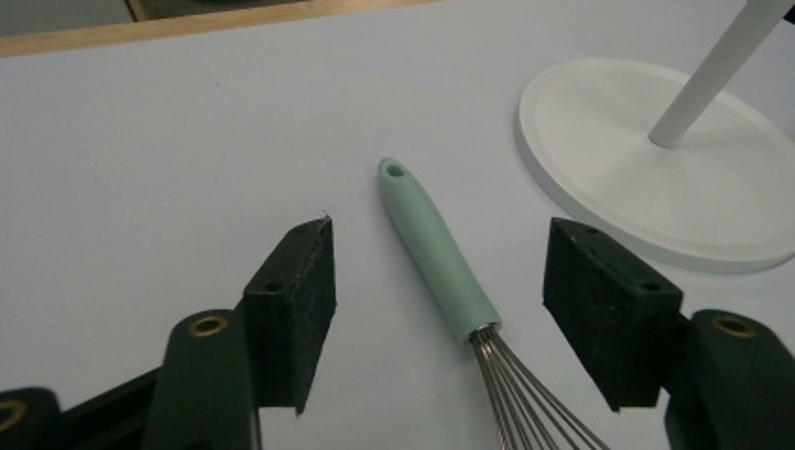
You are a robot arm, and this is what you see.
Measure the width of the whisk handle from the image. (Unit: inches) Answer in JSON. Answer: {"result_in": 0.8}
i need the depth for the whisk handle
(Unit: inches) Answer in JSON. Answer: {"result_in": 7.0}
